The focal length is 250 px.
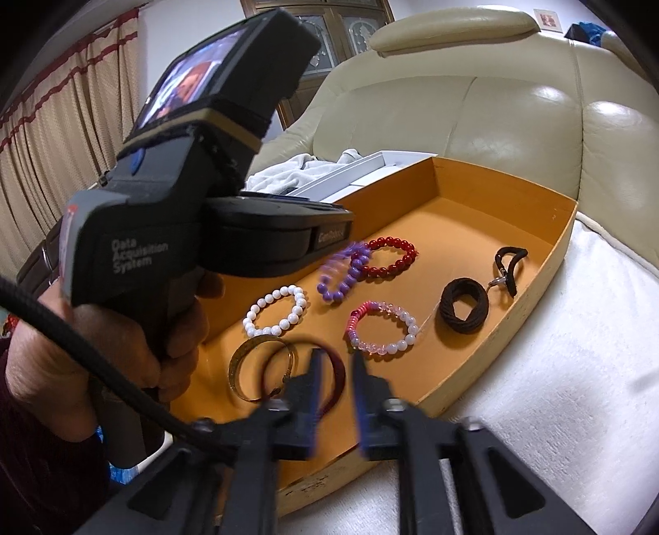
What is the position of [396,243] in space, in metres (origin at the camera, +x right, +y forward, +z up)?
(0.063, 0.251, 0.048)

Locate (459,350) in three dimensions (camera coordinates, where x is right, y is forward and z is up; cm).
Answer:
(8.7, 15.8, -4.2)

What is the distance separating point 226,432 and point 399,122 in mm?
564

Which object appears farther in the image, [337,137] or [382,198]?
[337,137]

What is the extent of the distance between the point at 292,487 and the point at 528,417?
0.454ft

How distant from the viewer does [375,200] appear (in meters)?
0.27

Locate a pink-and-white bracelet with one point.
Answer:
[383,325]

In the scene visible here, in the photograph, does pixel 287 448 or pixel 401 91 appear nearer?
pixel 287 448

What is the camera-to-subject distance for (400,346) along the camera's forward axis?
170mm

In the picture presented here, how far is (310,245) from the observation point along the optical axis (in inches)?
3.39

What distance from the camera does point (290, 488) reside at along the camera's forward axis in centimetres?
8.2

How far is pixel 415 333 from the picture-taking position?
0.572ft

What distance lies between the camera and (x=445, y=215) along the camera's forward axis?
275mm

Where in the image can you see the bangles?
[264, 371]

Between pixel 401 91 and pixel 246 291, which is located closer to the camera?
pixel 246 291

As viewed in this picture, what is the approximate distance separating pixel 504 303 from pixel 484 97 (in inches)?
16.16

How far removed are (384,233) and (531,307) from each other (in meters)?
0.18

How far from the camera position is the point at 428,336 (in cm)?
17.3

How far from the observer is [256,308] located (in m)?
0.25
